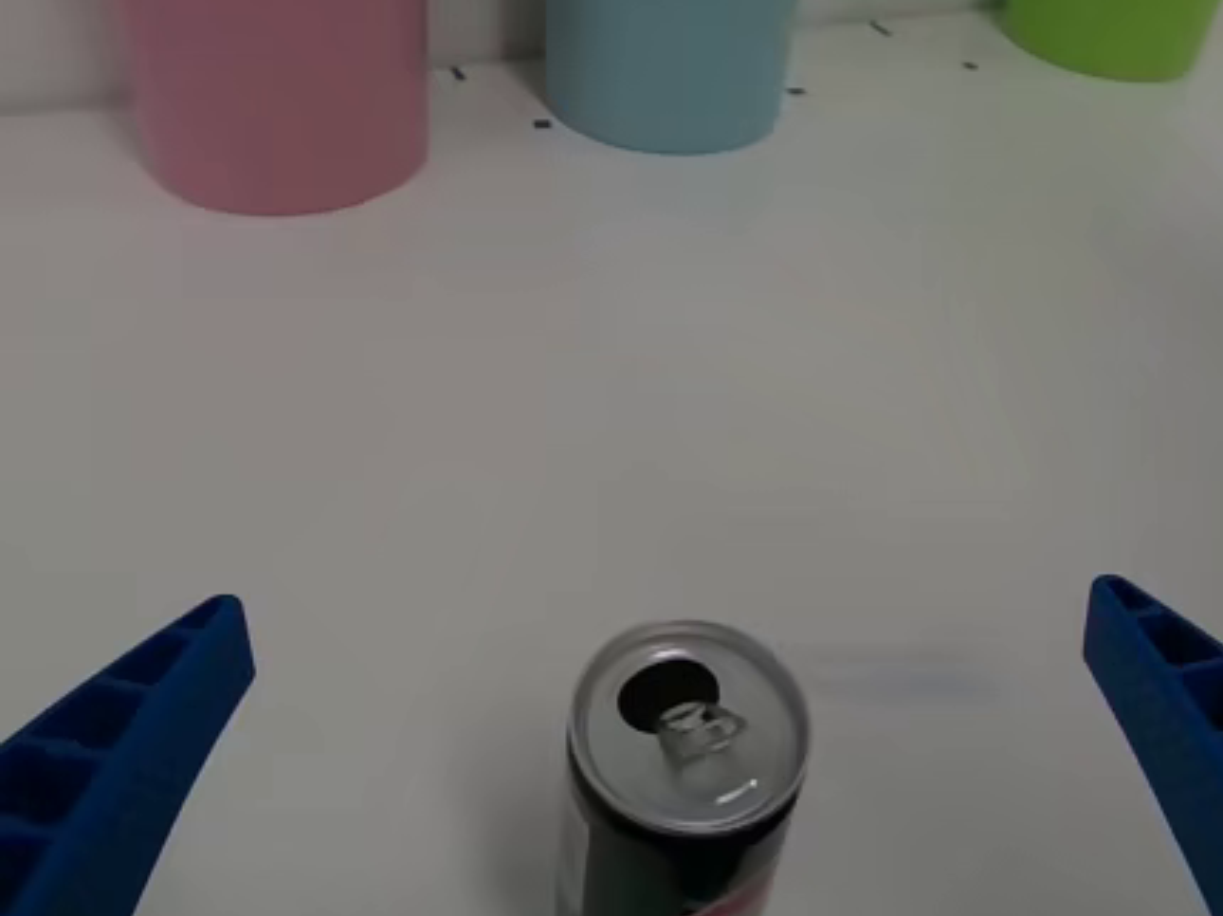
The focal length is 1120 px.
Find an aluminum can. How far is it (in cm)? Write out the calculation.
Pixel: (684, 826)
Edges: (562, 824), (783, 841)
Size in the image = √((783 − 562)² + (841 − 824)²) = 222 px
Actual size ≈ 4.8 cm
Depth = focal length × actual size ÷ size in the image = 1120 × 4.8 ÷ 222 = 24.2 cm
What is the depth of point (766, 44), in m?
0.65
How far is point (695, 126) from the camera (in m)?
0.65
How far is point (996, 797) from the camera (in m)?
0.34
